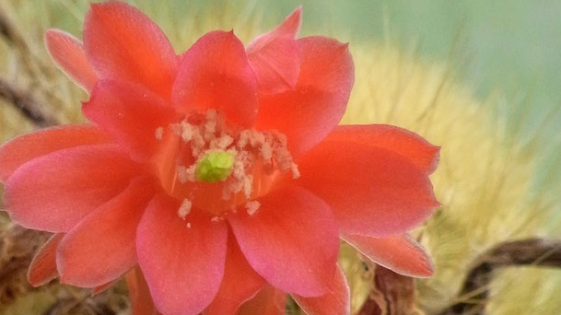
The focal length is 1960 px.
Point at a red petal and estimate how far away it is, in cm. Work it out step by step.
Location: (368, 185)
Endpoints: (301, 157), (429, 213)
Span in pixels = √((429 - 301)² + (213 - 157)²) = 140 px
Actual span ≈ 1.1 cm
Depth = focal length × actual span / span in pixels = 1960 × 1.1 / 140 = 15.4 cm
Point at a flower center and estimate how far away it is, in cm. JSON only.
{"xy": [224, 164], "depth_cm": 14.7}
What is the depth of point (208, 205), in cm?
15.1
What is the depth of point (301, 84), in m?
0.15
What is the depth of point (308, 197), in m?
0.15
